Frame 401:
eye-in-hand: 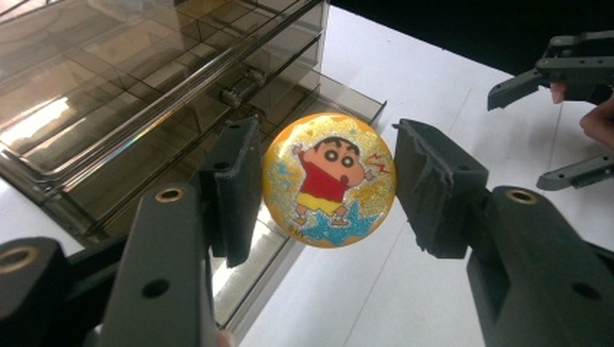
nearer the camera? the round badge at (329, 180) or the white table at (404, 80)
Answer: the round badge
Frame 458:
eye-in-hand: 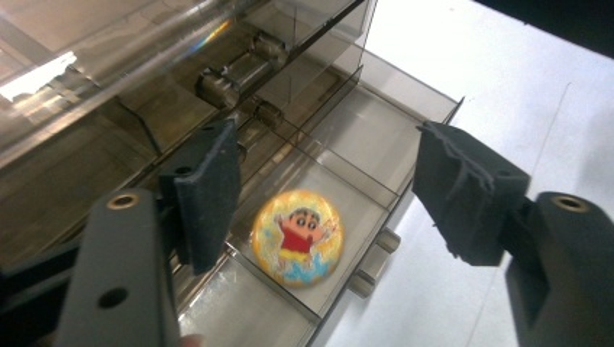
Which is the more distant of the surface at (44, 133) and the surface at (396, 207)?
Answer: the surface at (396, 207)
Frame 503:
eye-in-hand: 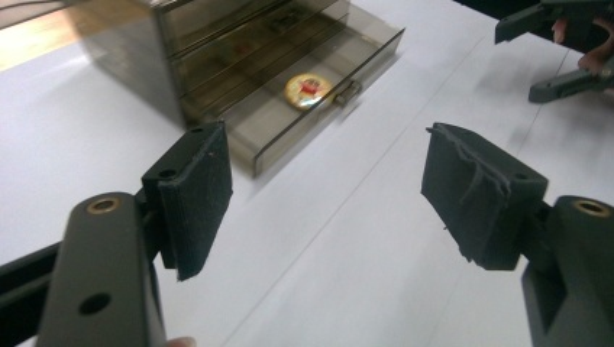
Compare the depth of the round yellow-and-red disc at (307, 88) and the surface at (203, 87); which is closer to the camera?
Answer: the surface at (203, 87)
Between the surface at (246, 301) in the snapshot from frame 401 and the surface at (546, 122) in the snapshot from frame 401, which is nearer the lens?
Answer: the surface at (246, 301) in the snapshot from frame 401
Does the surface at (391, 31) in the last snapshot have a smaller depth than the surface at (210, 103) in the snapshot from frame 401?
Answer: nope
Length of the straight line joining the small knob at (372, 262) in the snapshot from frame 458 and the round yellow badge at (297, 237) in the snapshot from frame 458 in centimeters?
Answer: 3.8 centimetres
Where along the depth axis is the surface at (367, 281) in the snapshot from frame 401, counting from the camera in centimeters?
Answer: 21.6 centimetres
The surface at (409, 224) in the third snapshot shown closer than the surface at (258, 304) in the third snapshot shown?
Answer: nope
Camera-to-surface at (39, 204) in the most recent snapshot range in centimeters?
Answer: 20.6 centimetres
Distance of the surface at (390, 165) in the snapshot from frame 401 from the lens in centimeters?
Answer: 9.7 centimetres
